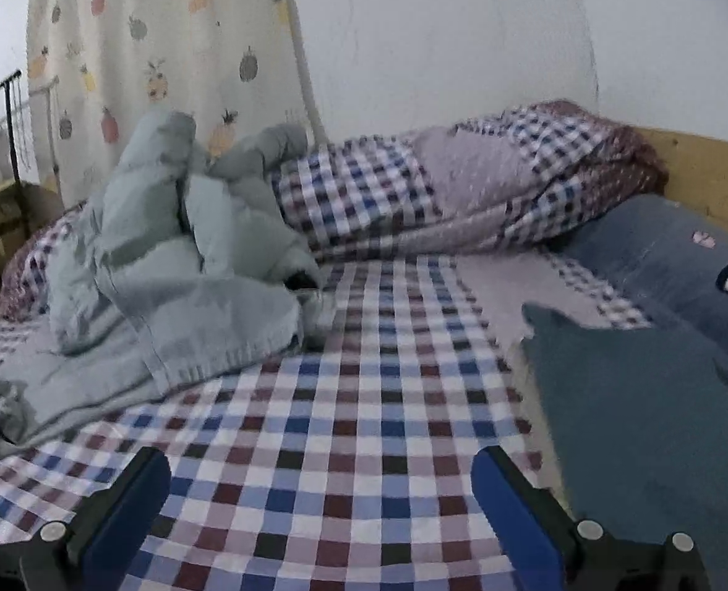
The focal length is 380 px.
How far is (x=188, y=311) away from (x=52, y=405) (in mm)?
248

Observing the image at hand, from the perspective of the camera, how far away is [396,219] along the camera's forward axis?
770 millimetres

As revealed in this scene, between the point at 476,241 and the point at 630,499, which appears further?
the point at 476,241

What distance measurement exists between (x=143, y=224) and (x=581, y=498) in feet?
2.207

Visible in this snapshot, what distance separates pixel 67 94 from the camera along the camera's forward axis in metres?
1.030

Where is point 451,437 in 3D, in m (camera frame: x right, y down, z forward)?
(0.091, 0.142, 0.362)

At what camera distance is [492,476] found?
0.310 ft

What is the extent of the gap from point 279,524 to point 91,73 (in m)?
1.640

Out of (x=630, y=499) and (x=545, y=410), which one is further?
(x=545, y=410)

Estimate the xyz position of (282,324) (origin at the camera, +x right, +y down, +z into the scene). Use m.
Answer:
(-0.104, 0.037, 0.484)

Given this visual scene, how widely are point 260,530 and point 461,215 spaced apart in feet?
2.314

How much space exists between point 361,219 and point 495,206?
295 mm

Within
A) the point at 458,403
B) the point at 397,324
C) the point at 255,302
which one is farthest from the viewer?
the point at 397,324

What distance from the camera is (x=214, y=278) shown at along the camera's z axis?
19.51 inches

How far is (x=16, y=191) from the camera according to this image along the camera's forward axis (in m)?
1.040

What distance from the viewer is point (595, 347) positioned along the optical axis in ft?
1.247

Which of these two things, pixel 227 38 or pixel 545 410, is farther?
pixel 227 38

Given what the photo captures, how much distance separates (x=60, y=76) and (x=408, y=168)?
147.5 cm

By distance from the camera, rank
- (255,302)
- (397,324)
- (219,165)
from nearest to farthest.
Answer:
(255,302), (397,324), (219,165)

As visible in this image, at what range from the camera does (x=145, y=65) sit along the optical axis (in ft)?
3.422

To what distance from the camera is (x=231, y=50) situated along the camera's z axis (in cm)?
105.6

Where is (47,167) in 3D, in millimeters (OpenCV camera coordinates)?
(-1300, -605, 1132)

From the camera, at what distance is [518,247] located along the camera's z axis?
870mm
